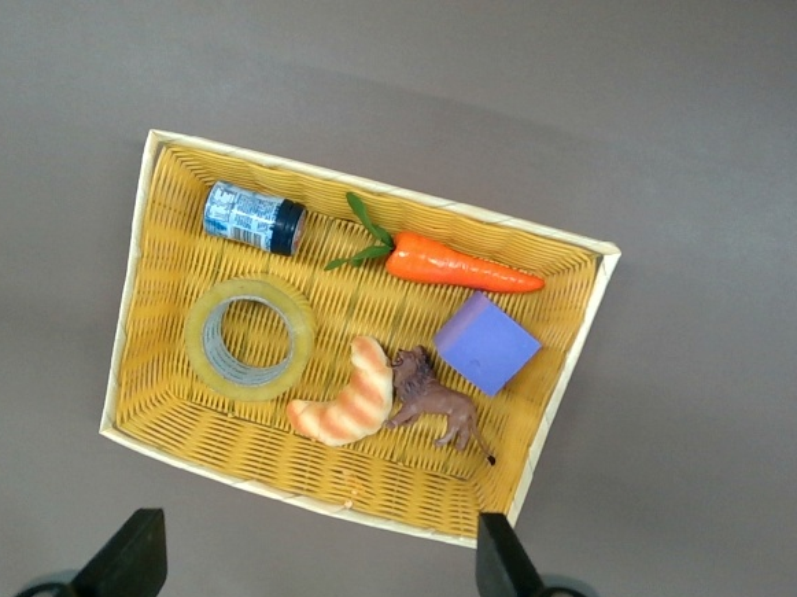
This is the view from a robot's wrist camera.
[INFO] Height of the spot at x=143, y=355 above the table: 3cm
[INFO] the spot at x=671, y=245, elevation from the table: 0cm
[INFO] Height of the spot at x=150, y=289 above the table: 4cm
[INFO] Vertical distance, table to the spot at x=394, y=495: 4cm
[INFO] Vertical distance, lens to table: 50cm
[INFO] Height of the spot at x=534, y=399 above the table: 4cm
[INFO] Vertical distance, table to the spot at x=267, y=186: 3cm
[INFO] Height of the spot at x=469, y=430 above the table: 2cm
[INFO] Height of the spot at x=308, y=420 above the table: 3cm
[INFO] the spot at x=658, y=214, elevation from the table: 0cm
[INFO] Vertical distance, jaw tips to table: 35cm
